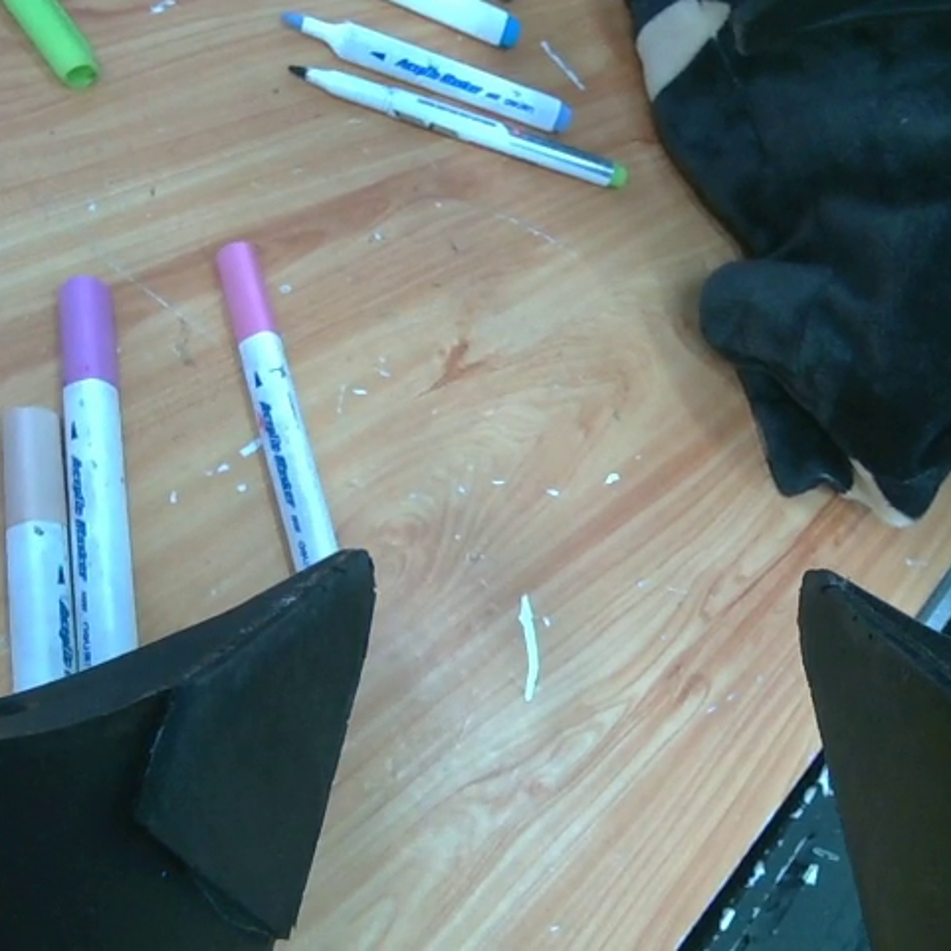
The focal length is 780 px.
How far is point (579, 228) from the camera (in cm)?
31.5
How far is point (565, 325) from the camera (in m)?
0.299
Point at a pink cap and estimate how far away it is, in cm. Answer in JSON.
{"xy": [238, 258], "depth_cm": 23.1}
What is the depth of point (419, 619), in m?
0.241
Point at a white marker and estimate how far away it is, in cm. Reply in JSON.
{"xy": [88, 327], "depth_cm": 20.5}
